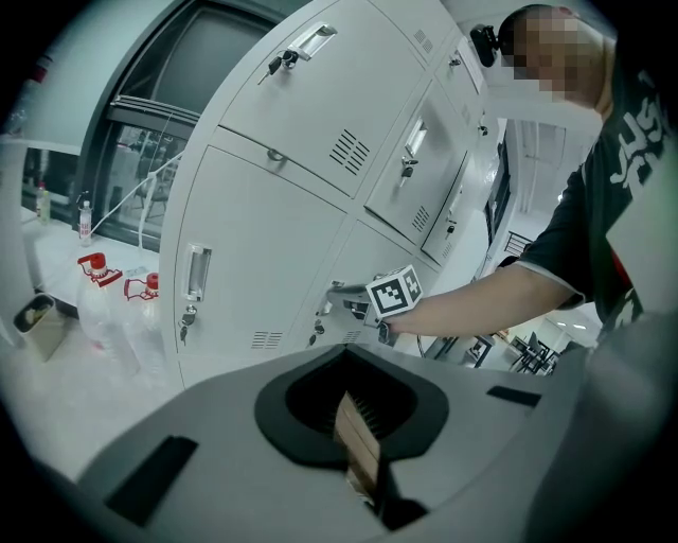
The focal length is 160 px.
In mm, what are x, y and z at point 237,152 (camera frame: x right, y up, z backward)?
(-146, 169, -177)

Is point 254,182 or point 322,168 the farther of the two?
point 322,168

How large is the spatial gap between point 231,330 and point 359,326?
38.9cm

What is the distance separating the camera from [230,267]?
24.8cm

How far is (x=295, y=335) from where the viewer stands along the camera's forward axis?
400 mm

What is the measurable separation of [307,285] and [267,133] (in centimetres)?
29.2

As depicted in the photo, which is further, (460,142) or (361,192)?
(460,142)

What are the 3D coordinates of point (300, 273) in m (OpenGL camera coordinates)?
(-0.080, -0.008, -0.324)

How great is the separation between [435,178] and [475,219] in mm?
428

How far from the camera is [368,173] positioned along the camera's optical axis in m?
0.295

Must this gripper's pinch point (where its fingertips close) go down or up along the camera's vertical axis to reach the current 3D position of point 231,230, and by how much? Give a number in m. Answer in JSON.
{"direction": "up", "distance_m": 0.115}

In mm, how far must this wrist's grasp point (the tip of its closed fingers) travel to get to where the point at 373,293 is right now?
175

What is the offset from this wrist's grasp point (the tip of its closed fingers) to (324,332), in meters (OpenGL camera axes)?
(-0.051, -0.134, -0.345)

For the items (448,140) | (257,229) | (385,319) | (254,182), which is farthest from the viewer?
(448,140)

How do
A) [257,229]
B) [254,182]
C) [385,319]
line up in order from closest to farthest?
1. [254,182]
2. [257,229]
3. [385,319]

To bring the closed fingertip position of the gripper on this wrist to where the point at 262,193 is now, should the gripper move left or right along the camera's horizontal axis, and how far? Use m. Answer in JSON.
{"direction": "left", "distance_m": 0.129}

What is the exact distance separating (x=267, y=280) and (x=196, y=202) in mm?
182

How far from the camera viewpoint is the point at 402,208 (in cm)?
37.8

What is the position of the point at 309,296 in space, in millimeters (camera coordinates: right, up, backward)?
(-68, -63, -364)

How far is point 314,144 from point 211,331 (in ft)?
1.347

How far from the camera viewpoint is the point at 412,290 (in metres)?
0.266

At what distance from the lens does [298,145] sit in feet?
0.701

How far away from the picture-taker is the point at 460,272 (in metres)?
0.760

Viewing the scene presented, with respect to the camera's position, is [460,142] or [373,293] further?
[460,142]

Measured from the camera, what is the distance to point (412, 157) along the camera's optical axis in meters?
0.318

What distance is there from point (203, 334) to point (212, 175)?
30.8 cm

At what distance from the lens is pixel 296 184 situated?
24.2 centimetres
